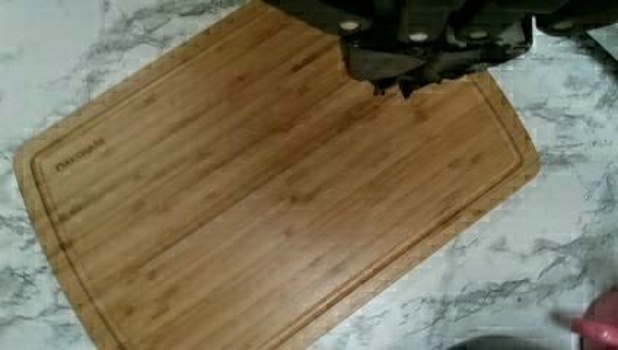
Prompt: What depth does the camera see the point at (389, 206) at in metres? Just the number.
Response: 0.402

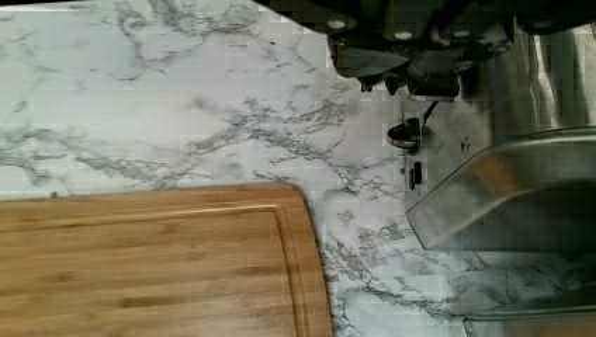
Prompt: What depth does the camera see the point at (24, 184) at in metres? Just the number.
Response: 0.366

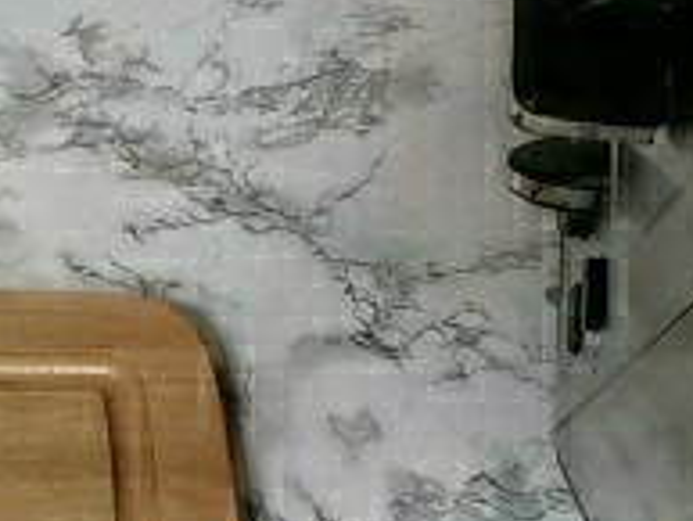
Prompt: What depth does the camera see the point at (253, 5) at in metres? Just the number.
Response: 0.321

